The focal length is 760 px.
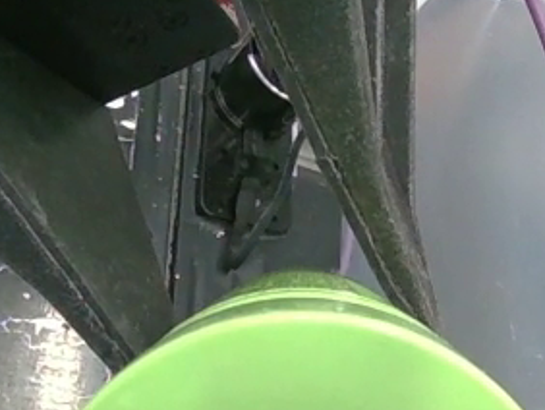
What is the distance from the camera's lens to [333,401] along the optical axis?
0.060m

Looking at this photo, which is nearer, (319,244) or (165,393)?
(165,393)

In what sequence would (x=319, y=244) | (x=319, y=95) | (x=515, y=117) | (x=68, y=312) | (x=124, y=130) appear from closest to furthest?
(x=319, y=95), (x=68, y=312), (x=124, y=130), (x=319, y=244), (x=515, y=117)

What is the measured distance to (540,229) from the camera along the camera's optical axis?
0.694m

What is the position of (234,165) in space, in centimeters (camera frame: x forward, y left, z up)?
(54.0, 2.6, 2.7)

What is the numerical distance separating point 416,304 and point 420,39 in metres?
0.600

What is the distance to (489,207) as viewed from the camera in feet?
2.193

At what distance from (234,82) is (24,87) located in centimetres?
38.6

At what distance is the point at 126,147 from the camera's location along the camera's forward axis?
0.512 metres

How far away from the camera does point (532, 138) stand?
737 mm

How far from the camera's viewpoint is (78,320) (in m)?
0.142

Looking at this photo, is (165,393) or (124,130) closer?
(165,393)

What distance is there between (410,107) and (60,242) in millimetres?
78

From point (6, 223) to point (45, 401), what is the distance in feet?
1.048

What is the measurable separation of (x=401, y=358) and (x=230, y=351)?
0.014 m

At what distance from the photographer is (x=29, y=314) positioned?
43.8 cm

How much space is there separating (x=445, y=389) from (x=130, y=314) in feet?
0.328

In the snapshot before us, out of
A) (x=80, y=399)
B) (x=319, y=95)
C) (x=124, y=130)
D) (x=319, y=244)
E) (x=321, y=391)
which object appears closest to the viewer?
(x=321, y=391)

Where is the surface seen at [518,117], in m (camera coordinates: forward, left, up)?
(0.737, -0.239, 0.084)

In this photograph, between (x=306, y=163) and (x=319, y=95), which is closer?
(x=319, y=95)

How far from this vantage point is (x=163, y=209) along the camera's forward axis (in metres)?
0.510

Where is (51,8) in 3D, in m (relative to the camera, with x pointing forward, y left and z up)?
(0.149, 0.041, 0.036)

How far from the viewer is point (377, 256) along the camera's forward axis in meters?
0.133
